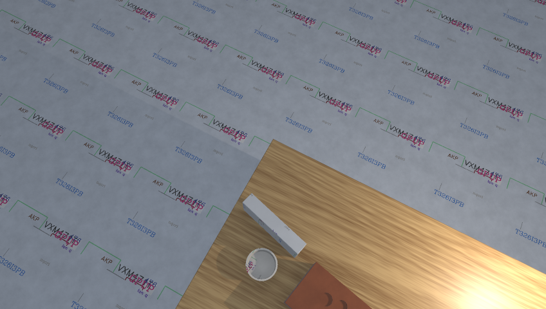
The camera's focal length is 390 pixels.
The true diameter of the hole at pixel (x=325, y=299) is 3 cm.
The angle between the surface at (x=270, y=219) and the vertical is 90°.
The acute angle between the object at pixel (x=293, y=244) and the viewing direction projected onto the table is 52°.
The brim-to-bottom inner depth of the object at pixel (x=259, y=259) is 2 cm.
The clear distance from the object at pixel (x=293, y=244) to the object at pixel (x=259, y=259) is 3 cm.
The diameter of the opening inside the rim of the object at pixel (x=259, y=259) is 7 cm.
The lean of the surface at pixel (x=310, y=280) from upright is 90°.
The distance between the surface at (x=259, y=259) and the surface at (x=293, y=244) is 11 cm.
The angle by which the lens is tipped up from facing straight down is 21°.
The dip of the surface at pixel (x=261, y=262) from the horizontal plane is 0°.
